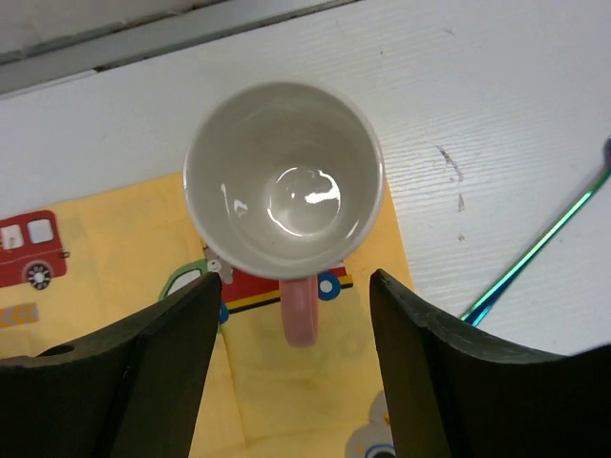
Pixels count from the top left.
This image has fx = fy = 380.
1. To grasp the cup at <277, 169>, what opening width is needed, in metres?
0.077m
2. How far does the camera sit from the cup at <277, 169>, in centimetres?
17.2cm
